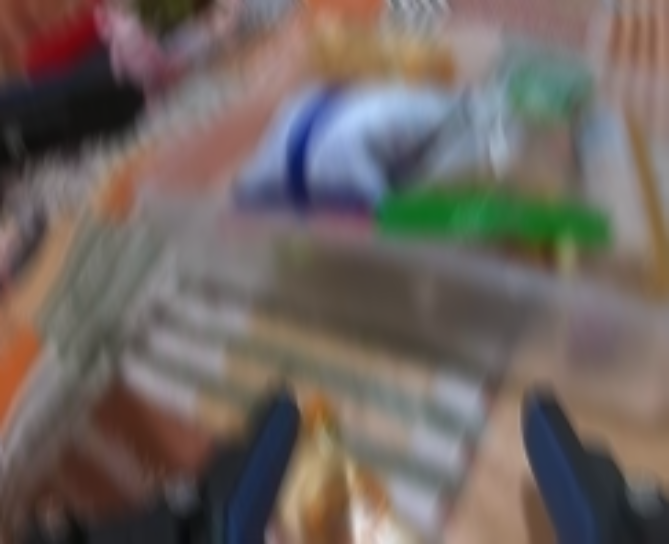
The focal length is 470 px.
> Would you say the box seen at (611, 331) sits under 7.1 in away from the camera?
Yes.
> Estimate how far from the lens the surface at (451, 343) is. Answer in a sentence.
The camera's distance to the surface at (451, 343) comes out to 7.2 in.
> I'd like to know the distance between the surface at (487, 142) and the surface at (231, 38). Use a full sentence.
Measured point to point, the surface at (487, 142) and the surface at (231, 38) are 39.9 in apart.
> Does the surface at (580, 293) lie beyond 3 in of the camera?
Yes.
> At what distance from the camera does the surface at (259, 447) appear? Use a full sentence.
From the viewpoint of this photo, the surface at (259, 447) is 3.6 in away.
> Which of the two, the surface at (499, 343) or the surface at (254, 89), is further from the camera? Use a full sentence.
Comparing how far the surface at (499, 343) and the surface at (254, 89) are from the camera, the farther is the surface at (254, 89).
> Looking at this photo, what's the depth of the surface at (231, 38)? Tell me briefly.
The depth of the surface at (231, 38) is 38.7 in.
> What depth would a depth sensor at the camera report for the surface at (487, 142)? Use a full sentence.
Relative to the camera, the surface at (487, 142) sits at a depth of 6.0 in.
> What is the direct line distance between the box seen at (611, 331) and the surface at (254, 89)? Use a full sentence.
The real-world distance between the box seen at (611, 331) and the surface at (254, 89) is approximately 9.0 in.
